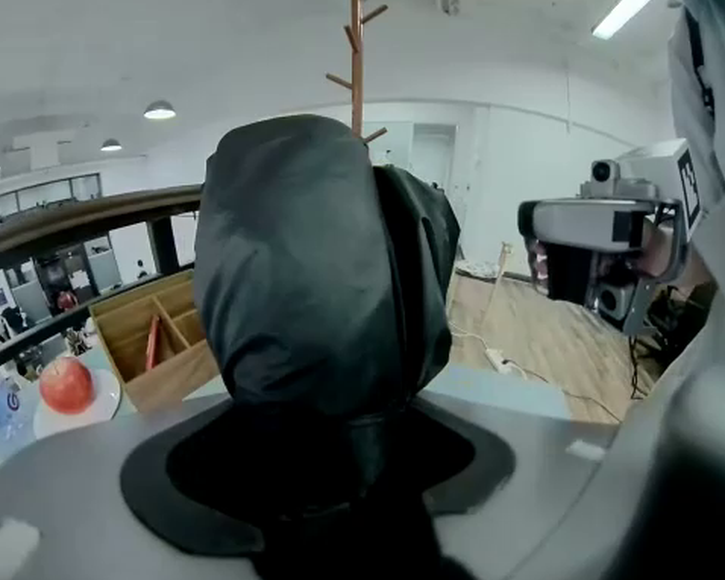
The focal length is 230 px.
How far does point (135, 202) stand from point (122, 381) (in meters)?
0.420

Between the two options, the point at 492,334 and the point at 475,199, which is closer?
the point at 492,334

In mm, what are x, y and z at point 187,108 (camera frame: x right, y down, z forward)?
(-3335, -3647, 2920)

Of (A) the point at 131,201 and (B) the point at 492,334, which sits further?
(B) the point at 492,334

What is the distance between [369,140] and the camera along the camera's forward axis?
596 millimetres

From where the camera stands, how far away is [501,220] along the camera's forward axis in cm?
272.4

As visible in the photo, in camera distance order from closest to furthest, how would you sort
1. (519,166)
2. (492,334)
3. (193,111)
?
1. (492,334)
2. (519,166)
3. (193,111)

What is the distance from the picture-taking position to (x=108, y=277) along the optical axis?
162.20 inches

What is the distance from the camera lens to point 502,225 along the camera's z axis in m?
2.732

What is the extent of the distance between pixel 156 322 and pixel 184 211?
38.7cm

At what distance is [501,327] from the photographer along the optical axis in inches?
71.51

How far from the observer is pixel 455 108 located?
364.4 cm

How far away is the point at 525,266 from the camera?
8.744ft

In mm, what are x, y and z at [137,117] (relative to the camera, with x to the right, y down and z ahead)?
(-4883, -3916, 2777)

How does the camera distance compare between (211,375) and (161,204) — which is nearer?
(211,375)

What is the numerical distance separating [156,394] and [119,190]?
24.236 feet

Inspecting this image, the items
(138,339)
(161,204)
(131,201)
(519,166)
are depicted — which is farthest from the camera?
(519,166)

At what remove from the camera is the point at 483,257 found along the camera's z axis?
2.931 m

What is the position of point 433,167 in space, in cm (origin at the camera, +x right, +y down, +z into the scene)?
(169.7, -277.5, 487.6)

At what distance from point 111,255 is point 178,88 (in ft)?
16.799

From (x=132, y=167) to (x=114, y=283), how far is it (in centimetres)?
342.4

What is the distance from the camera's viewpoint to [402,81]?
235.9 cm

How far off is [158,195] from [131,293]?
0.304 metres
